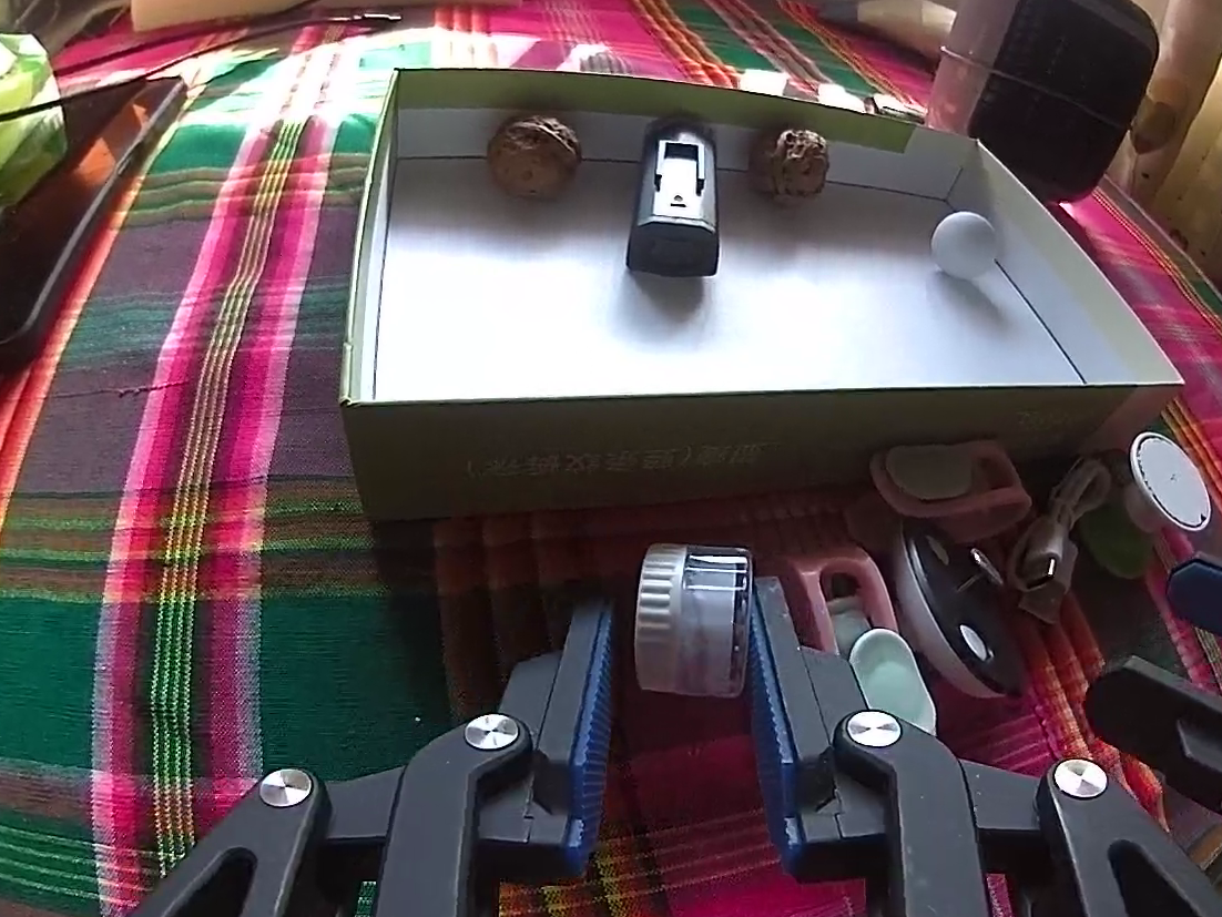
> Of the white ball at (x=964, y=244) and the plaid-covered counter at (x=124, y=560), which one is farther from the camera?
The white ball sits farther back.
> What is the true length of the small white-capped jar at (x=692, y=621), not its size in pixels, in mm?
Around 26 mm, longest side.
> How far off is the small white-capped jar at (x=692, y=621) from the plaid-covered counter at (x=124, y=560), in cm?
Just about 11.9 cm.
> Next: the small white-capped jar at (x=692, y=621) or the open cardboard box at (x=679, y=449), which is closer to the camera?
Closer: the small white-capped jar
